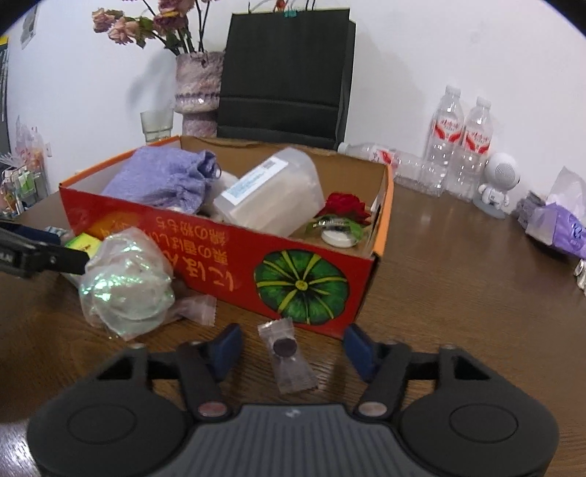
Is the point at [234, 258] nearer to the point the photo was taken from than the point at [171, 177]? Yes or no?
Yes.
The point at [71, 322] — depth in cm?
In this image, the depth of the point at [71, 322] is roughly 16.1 cm.
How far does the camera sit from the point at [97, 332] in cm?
The camera sees the point at [97, 332] at a depth of 16.0 cm.
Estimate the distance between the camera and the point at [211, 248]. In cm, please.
The point at [211, 248] sits 17.1 cm from the camera.
